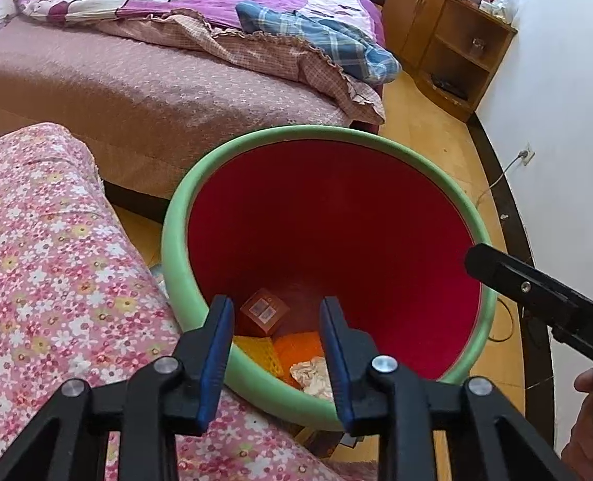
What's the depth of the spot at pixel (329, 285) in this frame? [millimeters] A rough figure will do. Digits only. 415
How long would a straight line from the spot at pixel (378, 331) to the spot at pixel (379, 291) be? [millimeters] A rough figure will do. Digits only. 47
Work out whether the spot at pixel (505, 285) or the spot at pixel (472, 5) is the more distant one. spot at pixel (472, 5)
